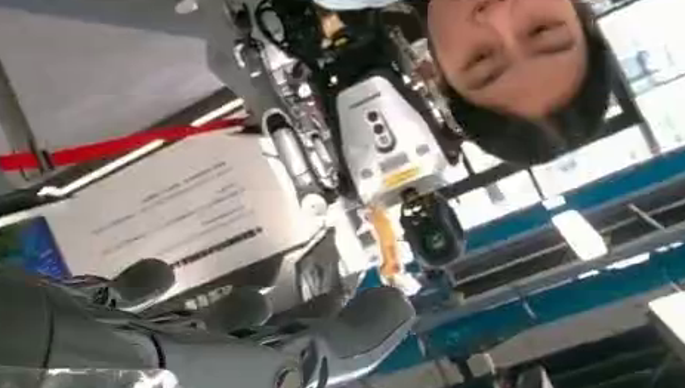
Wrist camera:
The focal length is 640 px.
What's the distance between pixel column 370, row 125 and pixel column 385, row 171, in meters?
0.14 metres

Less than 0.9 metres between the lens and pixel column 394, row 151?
no

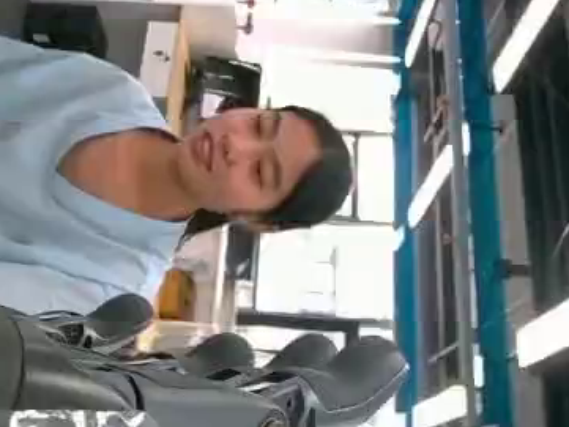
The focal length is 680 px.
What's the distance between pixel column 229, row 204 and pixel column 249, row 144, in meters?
0.08 metres

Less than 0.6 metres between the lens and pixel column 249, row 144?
no

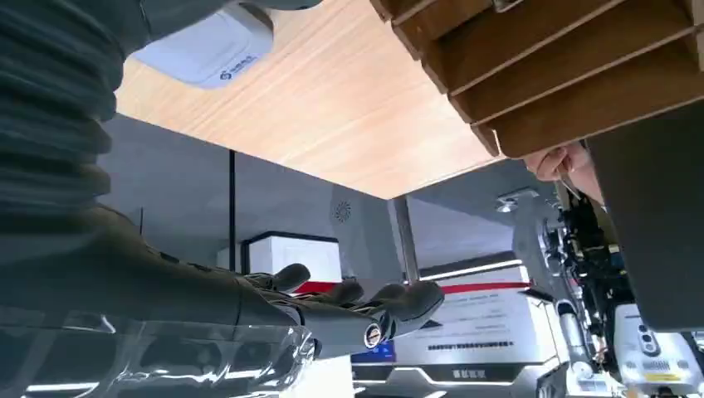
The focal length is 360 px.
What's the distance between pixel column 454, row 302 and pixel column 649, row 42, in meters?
8.40 metres

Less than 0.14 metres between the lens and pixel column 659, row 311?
no

